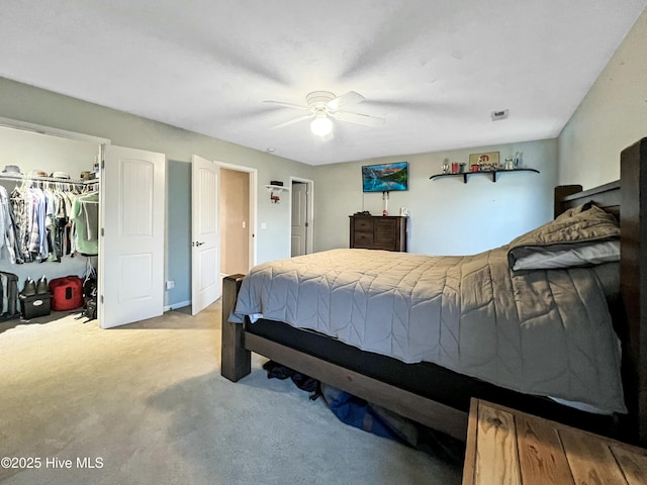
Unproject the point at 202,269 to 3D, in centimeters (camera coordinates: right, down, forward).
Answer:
(-159, 35, 362)

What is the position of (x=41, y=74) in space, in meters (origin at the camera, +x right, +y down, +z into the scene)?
(-2.32, -1.39, 2.27)

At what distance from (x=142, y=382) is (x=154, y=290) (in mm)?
1570

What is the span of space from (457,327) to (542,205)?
391 centimetres

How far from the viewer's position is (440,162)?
4.62m

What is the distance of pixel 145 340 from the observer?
271cm

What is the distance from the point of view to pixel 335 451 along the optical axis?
1.43 meters

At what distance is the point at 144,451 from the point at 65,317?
9.26 ft

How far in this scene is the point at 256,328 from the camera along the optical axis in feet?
6.50

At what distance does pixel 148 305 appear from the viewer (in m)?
3.27

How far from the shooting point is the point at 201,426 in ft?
5.18

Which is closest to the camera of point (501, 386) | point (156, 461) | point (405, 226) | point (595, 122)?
point (501, 386)

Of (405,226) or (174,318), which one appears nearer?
(174,318)

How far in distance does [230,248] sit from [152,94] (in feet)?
10.9

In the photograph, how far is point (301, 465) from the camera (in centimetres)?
134

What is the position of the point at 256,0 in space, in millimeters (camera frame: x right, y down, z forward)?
(-360, -1296, 1476)

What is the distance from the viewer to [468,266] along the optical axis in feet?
5.15

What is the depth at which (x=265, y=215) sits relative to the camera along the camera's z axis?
5016 mm

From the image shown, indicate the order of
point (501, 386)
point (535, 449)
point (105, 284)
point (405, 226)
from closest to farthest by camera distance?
point (535, 449), point (501, 386), point (105, 284), point (405, 226)

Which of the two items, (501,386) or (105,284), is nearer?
(501,386)

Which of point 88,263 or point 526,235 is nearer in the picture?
point 526,235

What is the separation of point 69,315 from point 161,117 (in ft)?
8.58

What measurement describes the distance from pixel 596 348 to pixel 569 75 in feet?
7.66
